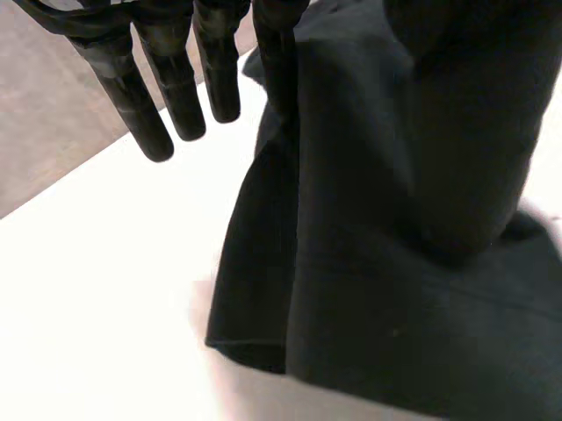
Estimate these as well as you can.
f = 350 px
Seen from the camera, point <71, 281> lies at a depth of 36.6 cm.
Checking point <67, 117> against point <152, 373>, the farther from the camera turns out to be point <67, 117>.
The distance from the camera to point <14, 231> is 48.1 cm.
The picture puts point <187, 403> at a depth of 25.5 cm.
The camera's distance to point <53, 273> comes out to 38.0 cm.
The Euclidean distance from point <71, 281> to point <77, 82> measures 39.6 cm.
